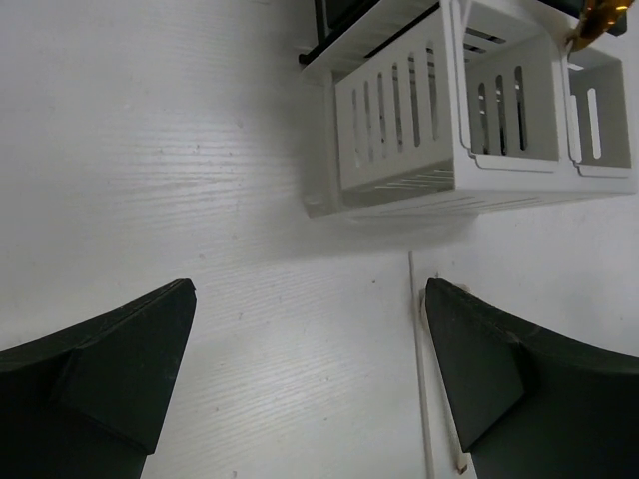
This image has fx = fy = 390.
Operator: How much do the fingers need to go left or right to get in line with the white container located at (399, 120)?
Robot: right: 0.051 m
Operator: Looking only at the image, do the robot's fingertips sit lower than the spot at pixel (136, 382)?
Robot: no
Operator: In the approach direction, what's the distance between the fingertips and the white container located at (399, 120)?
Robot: approx. 0.114 m
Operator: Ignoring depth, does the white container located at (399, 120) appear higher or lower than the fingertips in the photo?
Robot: higher
